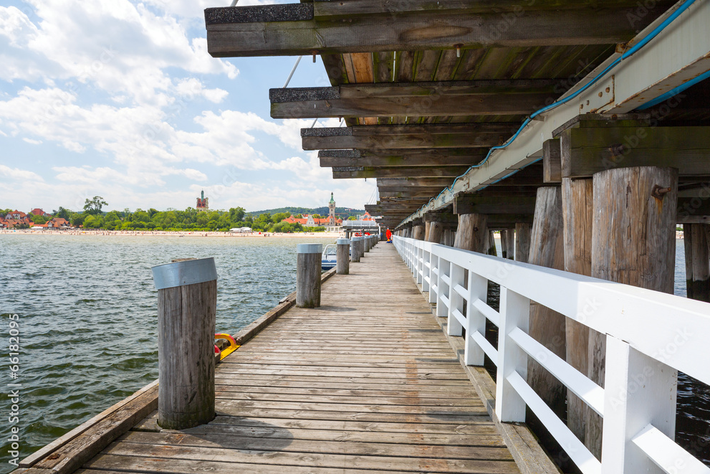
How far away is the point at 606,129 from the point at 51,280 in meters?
28.2

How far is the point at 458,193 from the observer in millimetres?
9222

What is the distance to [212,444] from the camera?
2.50 meters

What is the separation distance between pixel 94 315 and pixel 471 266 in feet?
45.3

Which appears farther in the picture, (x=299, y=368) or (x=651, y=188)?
(x=299, y=368)

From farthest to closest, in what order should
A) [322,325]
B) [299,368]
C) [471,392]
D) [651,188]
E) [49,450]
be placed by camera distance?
1. [322,325]
2. [299,368]
3. [471,392]
4. [651,188]
5. [49,450]

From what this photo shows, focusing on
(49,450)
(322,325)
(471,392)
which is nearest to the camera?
(49,450)

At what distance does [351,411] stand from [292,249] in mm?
70184

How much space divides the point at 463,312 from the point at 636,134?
23.5 feet

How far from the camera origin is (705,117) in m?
3.64

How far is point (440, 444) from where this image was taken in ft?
8.28

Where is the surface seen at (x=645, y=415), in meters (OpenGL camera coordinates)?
(0.93, -0.57, -1.30)

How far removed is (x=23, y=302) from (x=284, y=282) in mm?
11192

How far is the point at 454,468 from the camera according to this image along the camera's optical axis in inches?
89.7

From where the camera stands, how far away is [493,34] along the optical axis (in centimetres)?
288

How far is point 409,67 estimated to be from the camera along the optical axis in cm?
400

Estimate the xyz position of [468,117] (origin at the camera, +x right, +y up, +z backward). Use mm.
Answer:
(1636, 1707, -5819)

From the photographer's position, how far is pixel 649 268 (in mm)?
2627

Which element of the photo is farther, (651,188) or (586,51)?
(586,51)

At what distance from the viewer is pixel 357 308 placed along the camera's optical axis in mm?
7076

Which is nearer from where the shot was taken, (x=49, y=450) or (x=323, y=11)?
(x=49, y=450)

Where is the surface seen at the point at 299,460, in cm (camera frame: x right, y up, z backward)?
(-32, -129, -234)

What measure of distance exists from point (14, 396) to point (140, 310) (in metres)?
8.30
